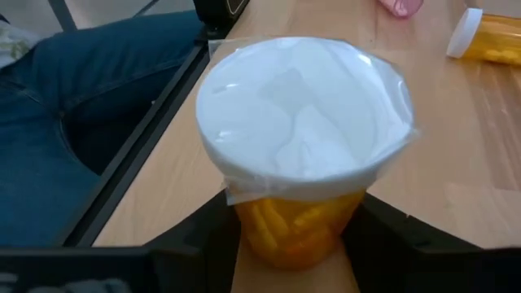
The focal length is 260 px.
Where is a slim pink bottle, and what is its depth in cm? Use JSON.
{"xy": [402, 11], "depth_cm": 17.2}
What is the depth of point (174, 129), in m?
0.130
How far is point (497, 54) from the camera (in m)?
0.137
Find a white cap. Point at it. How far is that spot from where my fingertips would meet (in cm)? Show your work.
Where the fingertips would meet: pixel (287, 192), depth ≈ 10.9 cm
White cap: pixel (467, 27), depth ≈ 14.0 cm
Forward = object depth - fingertip depth = 14.0 - 10.9 = 3.1 cm
Right of the fingertips ≈ 10.0 cm
Down from the fingertips ≈ -8.3 cm
Total distance = √(forward² + right² + down²) = √(3.1² + 10.0² + (-8.3)²) = 13.4 cm
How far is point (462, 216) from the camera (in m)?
0.089
